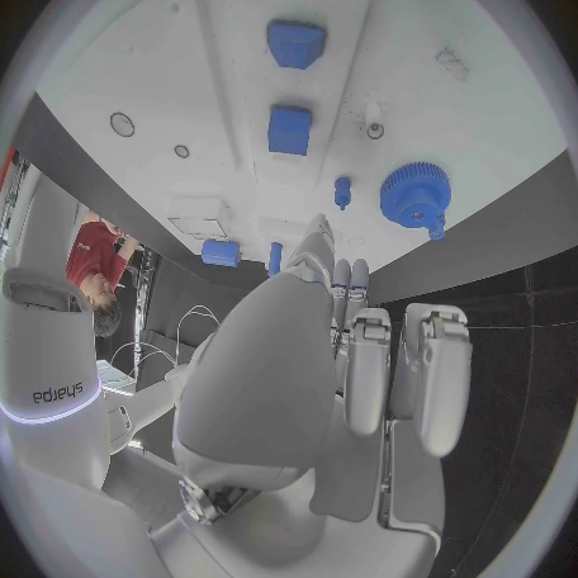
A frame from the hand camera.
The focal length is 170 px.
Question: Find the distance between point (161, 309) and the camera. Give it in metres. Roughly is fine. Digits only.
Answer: 1.05

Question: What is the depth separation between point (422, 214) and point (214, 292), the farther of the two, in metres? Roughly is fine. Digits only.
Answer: 0.94

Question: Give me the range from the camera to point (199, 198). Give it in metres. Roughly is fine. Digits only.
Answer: 0.17

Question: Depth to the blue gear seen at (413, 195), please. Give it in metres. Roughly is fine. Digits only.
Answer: 0.10

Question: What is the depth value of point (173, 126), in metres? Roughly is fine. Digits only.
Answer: 0.08

